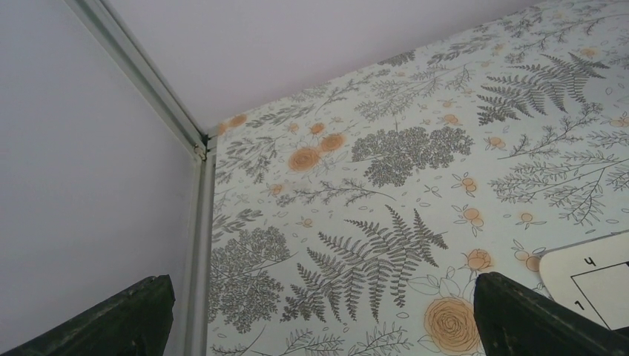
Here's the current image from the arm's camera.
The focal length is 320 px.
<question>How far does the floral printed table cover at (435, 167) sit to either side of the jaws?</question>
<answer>11.9 cm right to line up with the floral printed table cover.</answer>
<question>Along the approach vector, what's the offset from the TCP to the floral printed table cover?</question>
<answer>Still 23.5 cm.</answer>
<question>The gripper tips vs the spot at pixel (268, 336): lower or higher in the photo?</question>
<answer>The gripper tips are higher in the photo.</answer>
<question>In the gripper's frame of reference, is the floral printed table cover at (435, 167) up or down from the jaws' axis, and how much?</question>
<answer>The up/down move of the end effector in its own frame that lines it up with the floral printed table cover at (435, 167) is 5.9 cm down.</answer>
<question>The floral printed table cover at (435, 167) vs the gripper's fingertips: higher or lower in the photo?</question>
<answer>In the photo, the floral printed table cover at (435, 167) appears higher than the gripper's fingertips.</answer>
